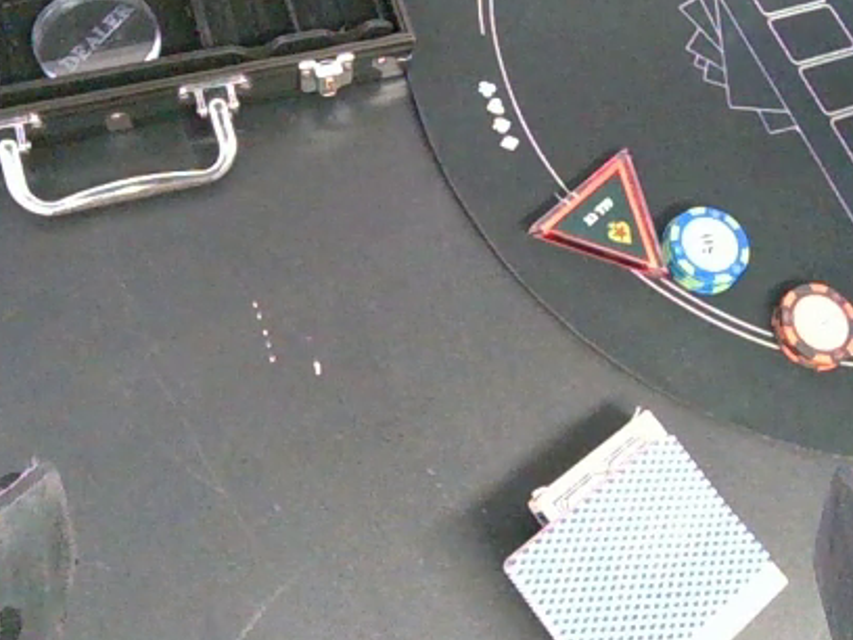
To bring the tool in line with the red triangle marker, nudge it right.
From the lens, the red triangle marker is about 16.0 inches away.
